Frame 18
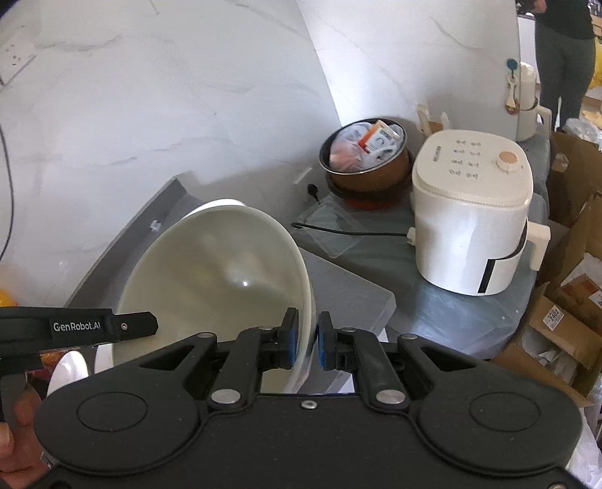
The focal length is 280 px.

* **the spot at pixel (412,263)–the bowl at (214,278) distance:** 46.7 centimeters.
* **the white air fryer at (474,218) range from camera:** 33.5 centimeters.
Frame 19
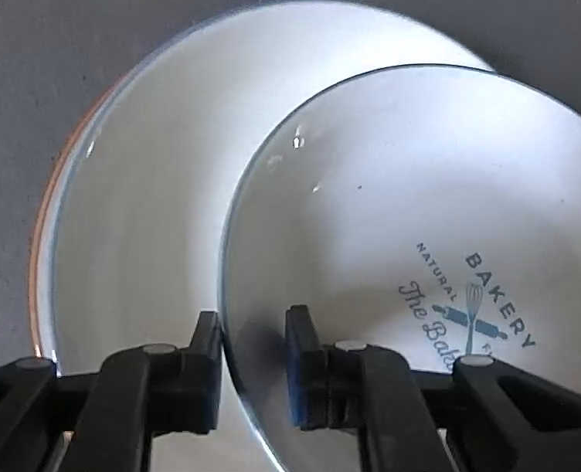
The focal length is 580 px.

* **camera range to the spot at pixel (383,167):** 18.1 centimeters.
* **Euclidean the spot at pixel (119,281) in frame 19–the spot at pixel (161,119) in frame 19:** 5.1 centimeters.
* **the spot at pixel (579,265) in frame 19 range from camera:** 18.7 centimeters.
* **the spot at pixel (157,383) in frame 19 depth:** 10.0 centimeters.
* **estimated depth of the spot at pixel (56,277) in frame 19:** 15.0 centimeters.
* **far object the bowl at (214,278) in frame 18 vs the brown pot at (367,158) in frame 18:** The brown pot.
